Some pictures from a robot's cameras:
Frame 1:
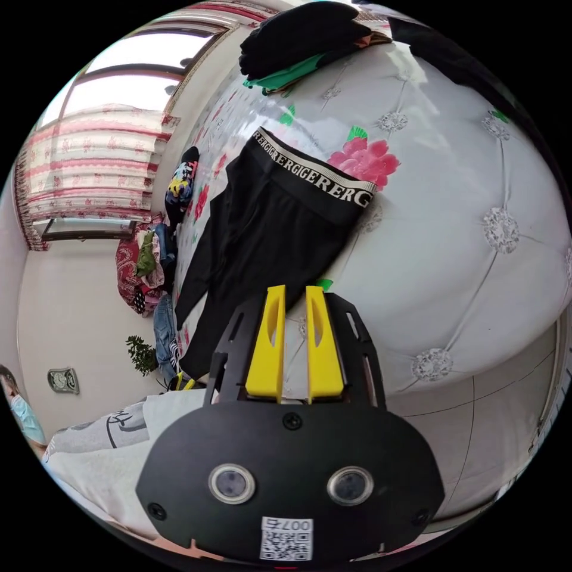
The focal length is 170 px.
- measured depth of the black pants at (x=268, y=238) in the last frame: 0.252 meters
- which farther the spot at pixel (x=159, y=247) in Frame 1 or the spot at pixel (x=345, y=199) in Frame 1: The spot at pixel (x=159, y=247) in Frame 1
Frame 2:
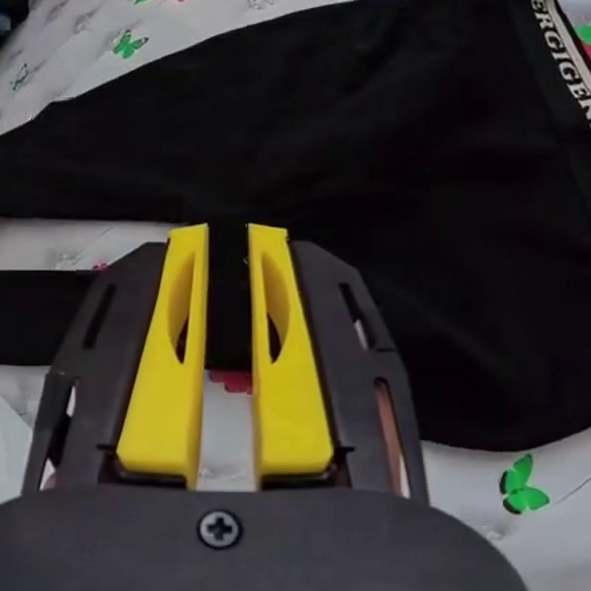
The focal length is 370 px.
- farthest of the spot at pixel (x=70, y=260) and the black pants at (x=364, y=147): The spot at pixel (x=70, y=260)
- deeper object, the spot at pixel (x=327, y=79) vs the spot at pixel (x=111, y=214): The spot at pixel (x=111, y=214)
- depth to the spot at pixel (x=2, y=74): 0.491 meters
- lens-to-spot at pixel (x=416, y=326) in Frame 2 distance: 0.254 meters
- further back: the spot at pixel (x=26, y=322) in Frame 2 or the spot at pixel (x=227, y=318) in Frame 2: The spot at pixel (x=26, y=322) in Frame 2
